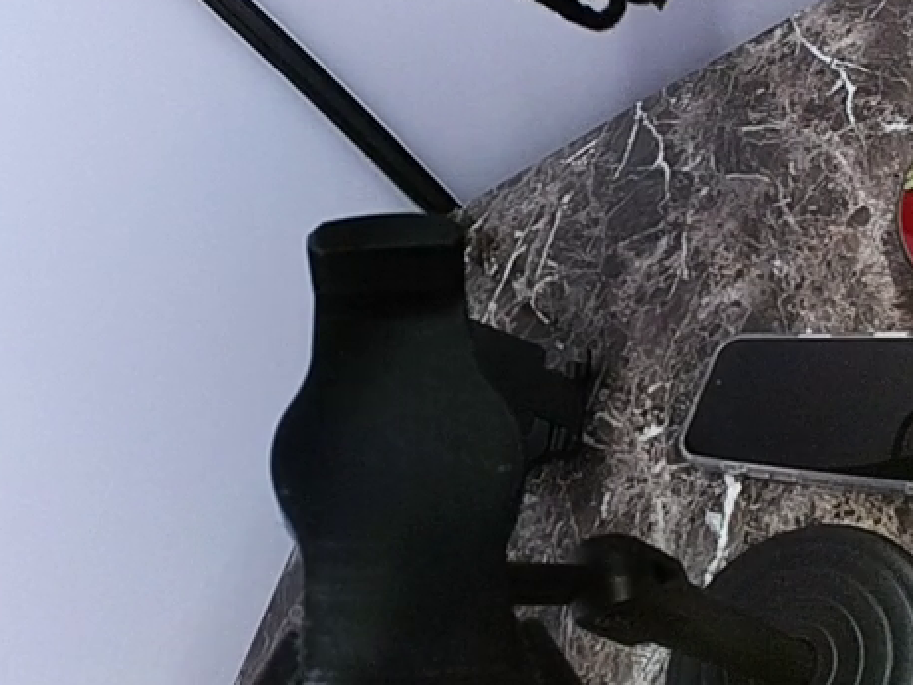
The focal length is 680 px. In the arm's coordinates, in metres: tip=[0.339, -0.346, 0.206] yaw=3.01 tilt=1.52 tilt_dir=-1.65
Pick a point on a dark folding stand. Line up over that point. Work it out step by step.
Dark folding stand: at (808, 650)
Where the gripper would land: below the image
Offset right in the image ≈ 0.021 m
Offset up in the image ≈ 0.053 m
Image right, in the arm's axes = (cos(yaw), sin(yaw)) = (cos(3.01), sin(3.01)) = (-0.991, 0.131)
Image up, in the arm's axes = (-sin(yaw), cos(yaw)) = (-0.131, -0.991)
Move = offset right × image right + offset up × image up = 0.021 × (-0.991, 0.131) + 0.053 × (-0.131, -0.991) = (-0.028, -0.050) m
Goal = tip + move = (0.339, -0.346) + (-0.028, -0.050) = (0.311, -0.396) m
Length of the move = √((-0.028)² + (-0.050)²) = 0.057 m
Lined up before moving (within 0.02 m)? 0.057 ≥ 0.02, so no
